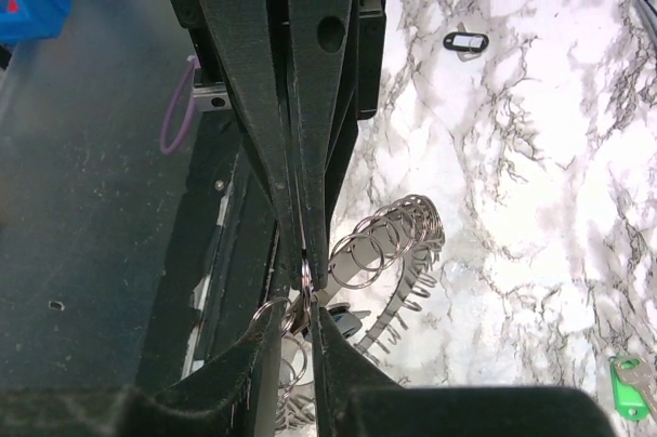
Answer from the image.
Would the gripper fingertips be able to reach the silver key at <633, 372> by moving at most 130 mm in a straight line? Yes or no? No.
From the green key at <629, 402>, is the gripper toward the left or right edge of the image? Left.
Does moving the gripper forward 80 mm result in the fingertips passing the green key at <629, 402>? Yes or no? Yes.
